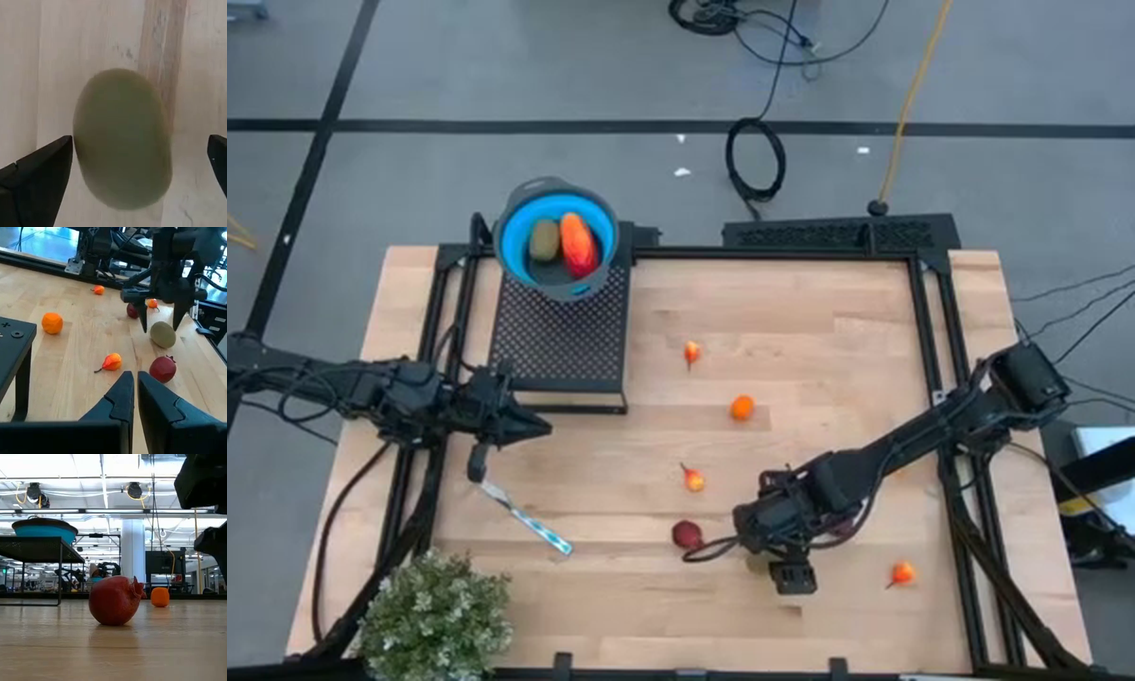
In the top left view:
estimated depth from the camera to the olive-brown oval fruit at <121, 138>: 0.099 meters.
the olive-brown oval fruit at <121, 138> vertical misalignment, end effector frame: Up: 0.008 meters.
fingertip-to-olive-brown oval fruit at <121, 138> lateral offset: Left: 0.009 meters.
